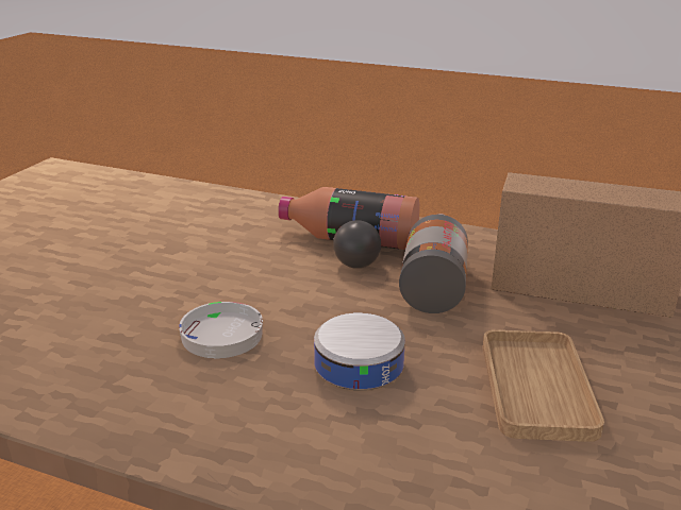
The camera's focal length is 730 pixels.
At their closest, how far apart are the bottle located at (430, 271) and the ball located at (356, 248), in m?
0.03
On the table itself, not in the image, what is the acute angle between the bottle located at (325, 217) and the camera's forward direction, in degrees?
74
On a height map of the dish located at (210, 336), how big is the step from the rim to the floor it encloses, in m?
0.01
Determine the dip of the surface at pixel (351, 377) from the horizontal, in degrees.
90
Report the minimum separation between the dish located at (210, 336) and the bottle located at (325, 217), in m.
0.18
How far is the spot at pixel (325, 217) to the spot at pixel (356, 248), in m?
0.08
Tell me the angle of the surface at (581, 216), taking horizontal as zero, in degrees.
90
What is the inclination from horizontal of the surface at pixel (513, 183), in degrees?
0
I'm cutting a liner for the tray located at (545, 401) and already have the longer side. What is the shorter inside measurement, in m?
0.08
